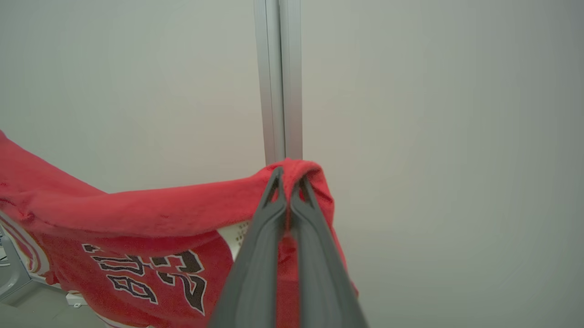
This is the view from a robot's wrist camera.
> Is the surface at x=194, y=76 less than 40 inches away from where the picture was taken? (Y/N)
Y.
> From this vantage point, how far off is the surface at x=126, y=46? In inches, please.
It's 15.2 inches away.
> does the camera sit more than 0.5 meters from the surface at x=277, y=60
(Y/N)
N.
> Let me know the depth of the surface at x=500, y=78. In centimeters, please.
It's about 28.9 centimeters away.
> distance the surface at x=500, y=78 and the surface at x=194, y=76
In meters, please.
It comes to 0.461 meters.
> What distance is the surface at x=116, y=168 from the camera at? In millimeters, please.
Looks like 467 millimeters.
